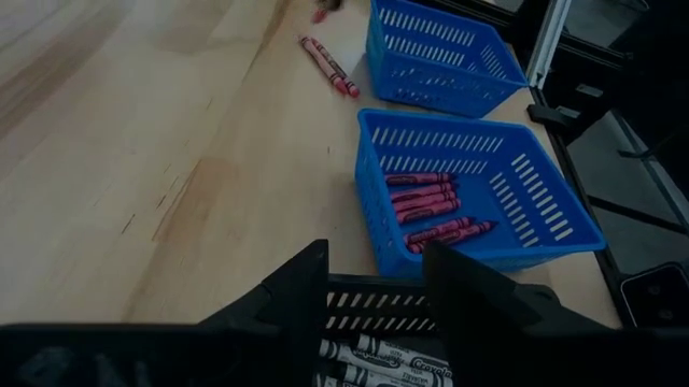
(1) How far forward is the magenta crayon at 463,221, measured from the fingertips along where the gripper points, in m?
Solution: 0.151
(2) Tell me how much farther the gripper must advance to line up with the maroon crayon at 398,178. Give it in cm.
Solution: 16.9
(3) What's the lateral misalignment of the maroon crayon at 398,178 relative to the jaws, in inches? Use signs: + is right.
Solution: 1.2
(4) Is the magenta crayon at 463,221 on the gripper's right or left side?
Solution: right
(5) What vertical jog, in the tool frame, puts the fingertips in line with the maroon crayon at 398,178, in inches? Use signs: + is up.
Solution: -1.0
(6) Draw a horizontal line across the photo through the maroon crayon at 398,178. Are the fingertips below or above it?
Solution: below
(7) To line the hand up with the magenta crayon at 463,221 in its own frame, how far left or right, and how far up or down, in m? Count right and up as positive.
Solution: 0.079, -0.055
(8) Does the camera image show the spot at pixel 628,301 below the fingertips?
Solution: yes
